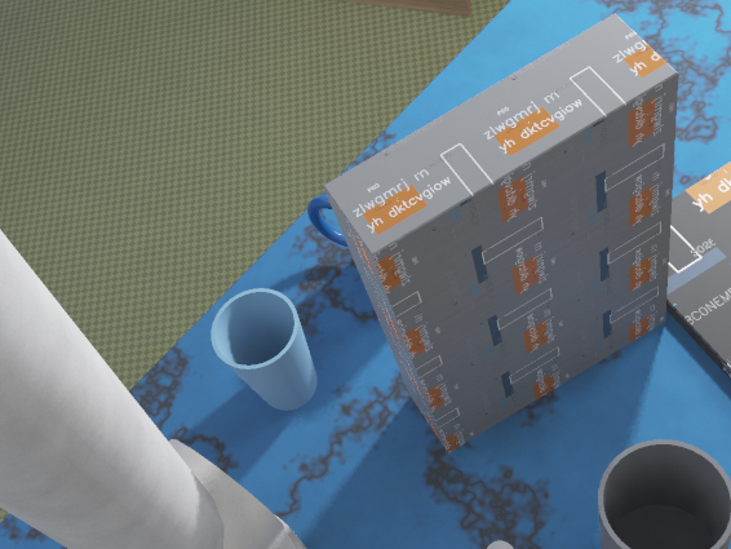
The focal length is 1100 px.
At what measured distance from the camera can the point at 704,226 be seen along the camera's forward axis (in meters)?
0.837

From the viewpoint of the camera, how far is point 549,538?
75.6 centimetres

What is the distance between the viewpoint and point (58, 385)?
35.3 centimetres

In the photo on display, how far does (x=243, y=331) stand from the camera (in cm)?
81.9

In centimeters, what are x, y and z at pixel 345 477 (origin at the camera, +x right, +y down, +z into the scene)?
(-1.5, 15.0, 80.9)

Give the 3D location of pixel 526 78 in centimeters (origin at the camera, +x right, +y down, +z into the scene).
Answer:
(8.7, -10.7, 60.4)

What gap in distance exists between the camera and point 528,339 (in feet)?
2.391

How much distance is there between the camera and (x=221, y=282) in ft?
5.607

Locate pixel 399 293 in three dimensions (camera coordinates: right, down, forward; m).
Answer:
(0.019, 0.011, 0.608)

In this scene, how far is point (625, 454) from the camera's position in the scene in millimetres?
658

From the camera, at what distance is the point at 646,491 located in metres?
0.726

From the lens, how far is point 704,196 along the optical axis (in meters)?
0.850
